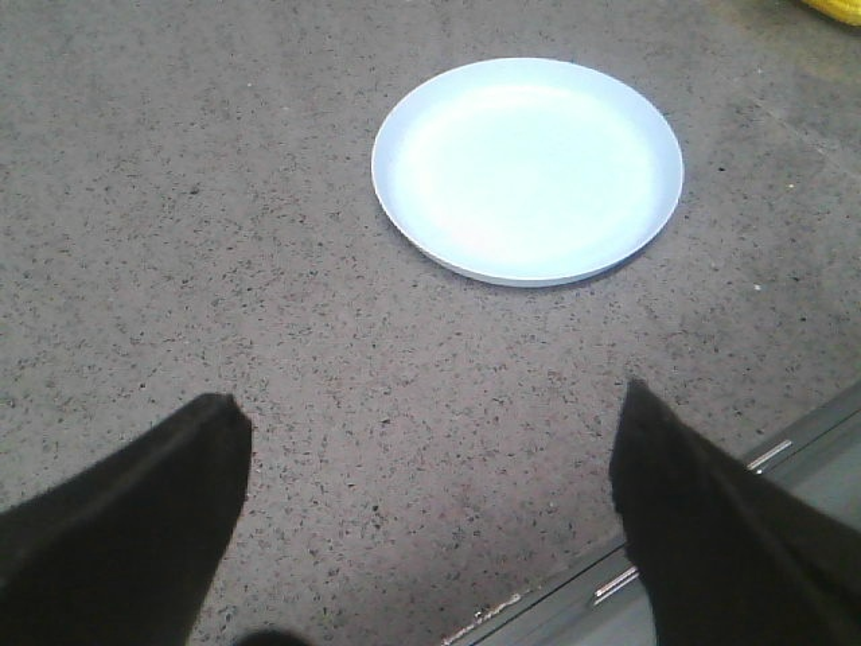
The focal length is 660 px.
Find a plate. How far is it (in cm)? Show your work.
Location: (528, 171)
Opposite edges: (371, 172), (682, 172)
Size in the image = 682 − 371 = 311 px
True size ≈ 18.0 cm
Distance from the camera = focal length × true size / size in the image = 660 × 18.0 / 311 = 38.2 cm
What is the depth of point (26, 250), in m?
0.395
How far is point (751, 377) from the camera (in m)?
0.326
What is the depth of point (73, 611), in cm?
7.1
